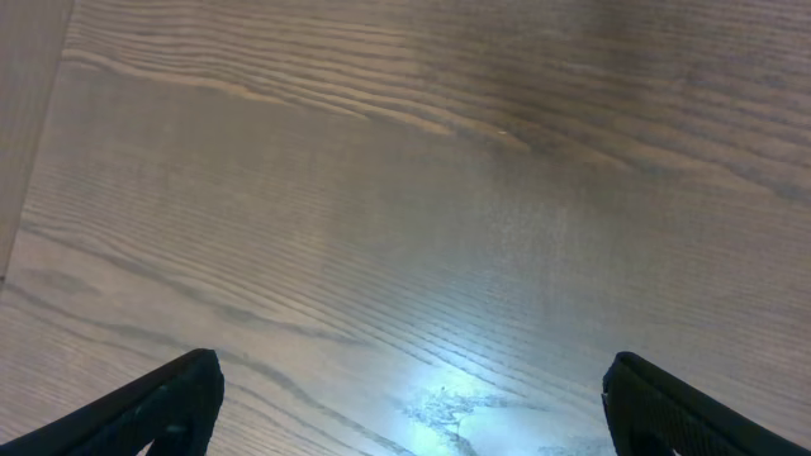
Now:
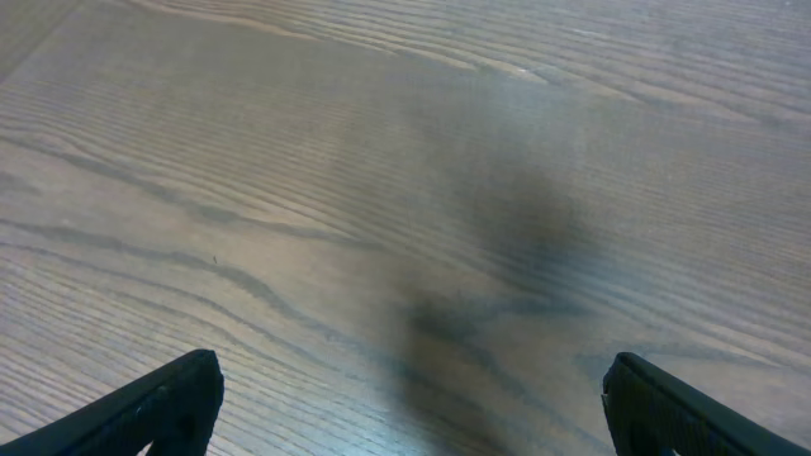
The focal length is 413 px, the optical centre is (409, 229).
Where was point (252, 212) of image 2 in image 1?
[265, 311]
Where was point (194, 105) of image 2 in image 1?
[191, 196]
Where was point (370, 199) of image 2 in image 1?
[361, 298]
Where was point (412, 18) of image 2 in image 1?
[380, 61]
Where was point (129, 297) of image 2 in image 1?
hidden
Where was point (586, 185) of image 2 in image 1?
[562, 281]
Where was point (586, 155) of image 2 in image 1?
[565, 244]
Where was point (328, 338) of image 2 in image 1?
[344, 425]
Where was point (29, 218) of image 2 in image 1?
[101, 317]
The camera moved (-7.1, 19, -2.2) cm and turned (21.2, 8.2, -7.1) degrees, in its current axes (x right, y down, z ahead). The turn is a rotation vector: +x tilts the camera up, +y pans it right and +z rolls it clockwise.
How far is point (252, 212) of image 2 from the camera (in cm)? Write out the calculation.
Match in image 1: (265, 311)
Lens distortion: small
Without the rotation = (265, 311) rotated by (-21.2, -8.2, 7.1) degrees = (142, 476)
Parallax in y = 476 - 212 = 264 px
Pixels from centre = 476 - 229 = 247 px
Depth = (focal length * move down - pixels from centre * move ahead) / parallax = (413 * 19 - 247 * (-2.2)) / 264 = (7847 - (-543.4)) / 264 = 8390.4 / 264 = 31.8 cm
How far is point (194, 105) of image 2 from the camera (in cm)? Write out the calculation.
Match in image 1: (191, 196)
Lens distortion: small
Without the rotation = (191, 196) rotated by (-21.2, -8.2, 7.1) degrees = (97, 322)
Parallax in y = 322 - 105 = 217 px
Pixels from centre = 322 - 229 = 93 px
Depth = (focal length * move down - pixels from centre * move ahead) / parallax = (413 * 19 - 93 * (-2.2)) / 217 = (7847 - (-204.6)) / 217 = 8051.6 / 217 = 37.1 cm
